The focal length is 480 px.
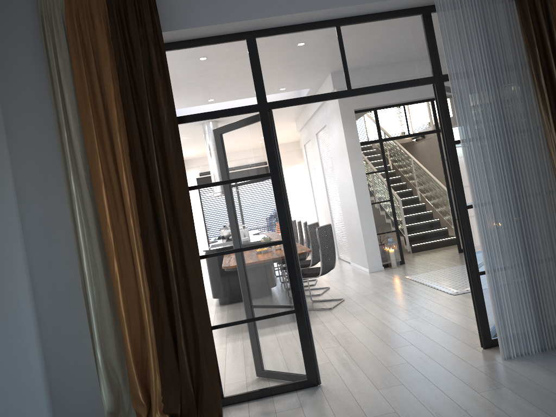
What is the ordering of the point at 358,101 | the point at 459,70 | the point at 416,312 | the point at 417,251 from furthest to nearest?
the point at 417,251 → the point at 358,101 → the point at 416,312 → the point at 459,70

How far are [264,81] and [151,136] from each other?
0.98m

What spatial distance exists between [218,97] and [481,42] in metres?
1.98

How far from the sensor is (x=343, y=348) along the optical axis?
170 inches

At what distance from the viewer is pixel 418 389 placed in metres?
3.21

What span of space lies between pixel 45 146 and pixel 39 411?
169cm

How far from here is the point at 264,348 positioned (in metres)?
3.56

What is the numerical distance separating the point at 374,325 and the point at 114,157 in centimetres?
308

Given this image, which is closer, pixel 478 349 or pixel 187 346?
pixel 187 346

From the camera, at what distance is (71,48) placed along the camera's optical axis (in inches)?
127

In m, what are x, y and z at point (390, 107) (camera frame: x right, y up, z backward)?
(1.92, 1.51, -8.22)

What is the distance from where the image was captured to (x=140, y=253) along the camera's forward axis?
10.5 feet

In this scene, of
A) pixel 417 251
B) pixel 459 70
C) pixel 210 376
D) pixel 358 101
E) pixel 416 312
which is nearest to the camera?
pixel 210 376

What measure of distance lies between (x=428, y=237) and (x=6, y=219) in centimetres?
803

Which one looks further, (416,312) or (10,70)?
(416,312)

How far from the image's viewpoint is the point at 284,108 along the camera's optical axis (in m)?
10.2

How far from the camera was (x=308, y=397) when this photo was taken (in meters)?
3.40

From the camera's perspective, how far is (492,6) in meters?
3.53

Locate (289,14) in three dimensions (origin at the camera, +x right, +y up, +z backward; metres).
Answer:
(0.08, 1.30, -3.45)

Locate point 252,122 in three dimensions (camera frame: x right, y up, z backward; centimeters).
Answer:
(-19, 55, -361)

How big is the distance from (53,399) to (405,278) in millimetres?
4993

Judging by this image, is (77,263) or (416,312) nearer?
(77,263)

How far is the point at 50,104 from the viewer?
326 centimetres
